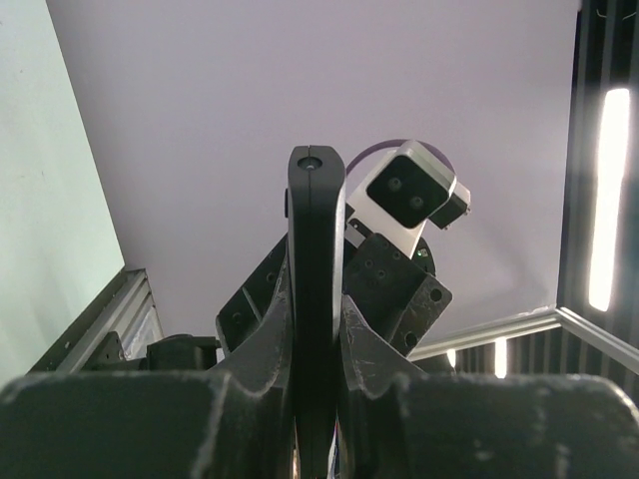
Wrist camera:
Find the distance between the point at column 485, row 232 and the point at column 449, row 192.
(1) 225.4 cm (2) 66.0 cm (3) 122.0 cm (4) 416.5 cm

2

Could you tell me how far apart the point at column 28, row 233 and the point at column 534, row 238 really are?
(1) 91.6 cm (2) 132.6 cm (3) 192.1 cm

1

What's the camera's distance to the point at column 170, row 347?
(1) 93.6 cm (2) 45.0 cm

2

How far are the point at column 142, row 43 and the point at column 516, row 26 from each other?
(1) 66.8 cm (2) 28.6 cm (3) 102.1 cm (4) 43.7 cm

1

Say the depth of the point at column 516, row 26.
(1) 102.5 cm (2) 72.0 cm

2

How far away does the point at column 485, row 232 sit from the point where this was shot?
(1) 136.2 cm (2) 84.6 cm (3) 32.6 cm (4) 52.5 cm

2

